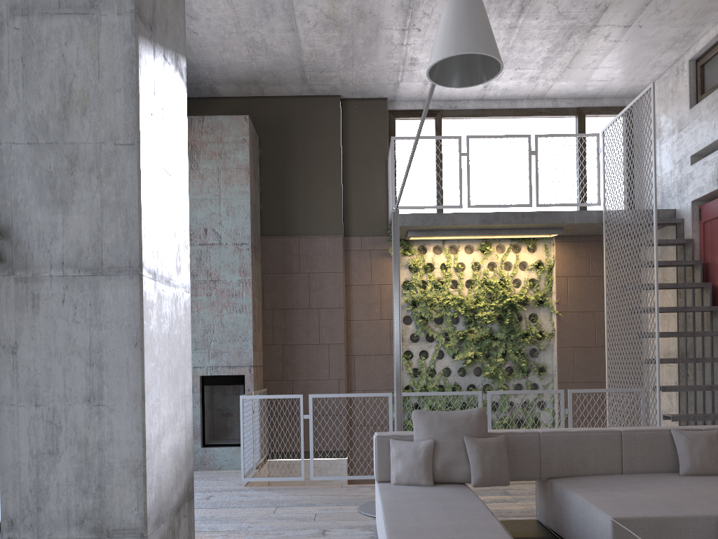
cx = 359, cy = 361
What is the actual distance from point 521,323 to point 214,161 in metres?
4.78

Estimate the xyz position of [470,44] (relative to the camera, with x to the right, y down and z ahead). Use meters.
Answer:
(0.61, -1.75, 3.39)

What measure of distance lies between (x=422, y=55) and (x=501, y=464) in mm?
5550

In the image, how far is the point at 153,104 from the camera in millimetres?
1828

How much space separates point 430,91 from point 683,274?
16.6 feet

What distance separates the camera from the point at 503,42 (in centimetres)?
734

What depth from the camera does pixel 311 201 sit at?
8.68 metres

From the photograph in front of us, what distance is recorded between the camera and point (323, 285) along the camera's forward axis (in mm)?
8662

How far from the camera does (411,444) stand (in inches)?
176

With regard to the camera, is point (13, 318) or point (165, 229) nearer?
point (13, 318)

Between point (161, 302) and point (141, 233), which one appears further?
point (161, 302)

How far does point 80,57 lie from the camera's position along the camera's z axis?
1.70 metres

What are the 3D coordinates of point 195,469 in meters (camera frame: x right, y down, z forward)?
(-2.09, 1.37, 7.85)

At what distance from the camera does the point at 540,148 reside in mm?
8965

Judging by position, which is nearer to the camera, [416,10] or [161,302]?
[161,302]

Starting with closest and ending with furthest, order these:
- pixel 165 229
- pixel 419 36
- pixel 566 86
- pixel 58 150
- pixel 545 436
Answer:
pixel 58 150
pixel 165 229
pixel 545 436
pixel 419 36
pixel 566 86

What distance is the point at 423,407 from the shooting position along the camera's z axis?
29.2 feet

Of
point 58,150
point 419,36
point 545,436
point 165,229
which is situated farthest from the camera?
point 419,36

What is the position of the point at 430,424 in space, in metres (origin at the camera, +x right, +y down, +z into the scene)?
(0.52, 0.46, 4.49)

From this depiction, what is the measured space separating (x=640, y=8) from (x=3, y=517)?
7688 mm

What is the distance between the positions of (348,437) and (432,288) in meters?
2.47

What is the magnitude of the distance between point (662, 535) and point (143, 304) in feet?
10.3

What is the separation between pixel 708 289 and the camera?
23.8 feet
